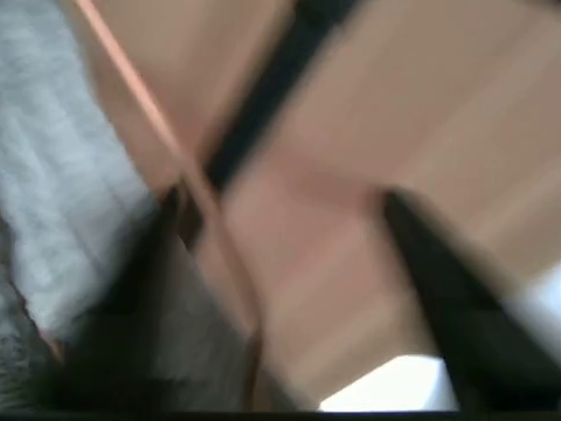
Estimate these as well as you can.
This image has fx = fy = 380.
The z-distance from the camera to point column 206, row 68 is 17.6 inches.
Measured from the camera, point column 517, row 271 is 28.3 inches away.
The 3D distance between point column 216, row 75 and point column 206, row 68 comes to 0.6 inches.
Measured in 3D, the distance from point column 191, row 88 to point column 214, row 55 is 2.0 inches.
